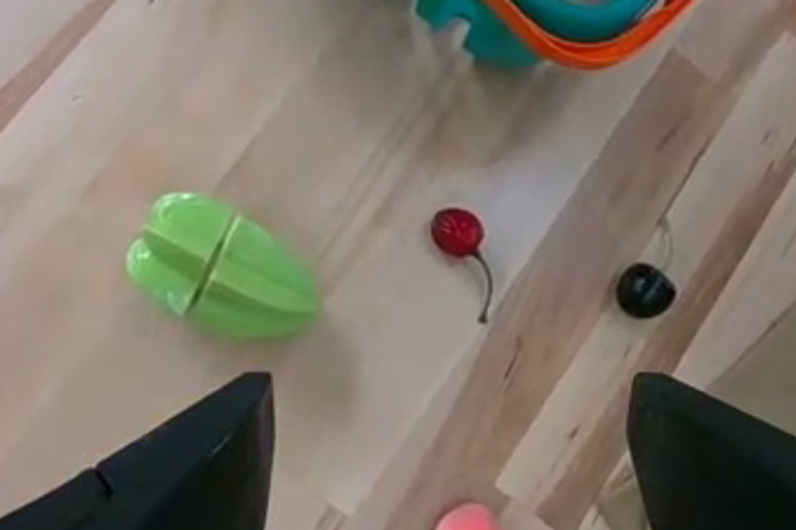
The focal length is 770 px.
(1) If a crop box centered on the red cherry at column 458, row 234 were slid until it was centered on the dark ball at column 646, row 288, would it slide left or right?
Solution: Right.
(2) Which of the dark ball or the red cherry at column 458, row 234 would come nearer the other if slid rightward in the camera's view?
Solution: The red cherry.
